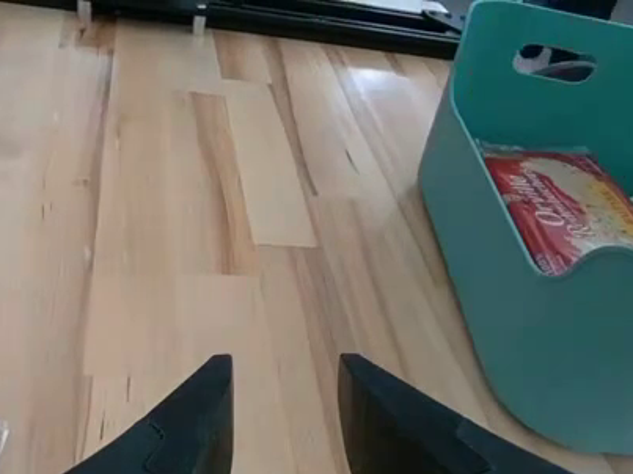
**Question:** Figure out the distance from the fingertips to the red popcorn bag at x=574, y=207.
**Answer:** 0.284 meters

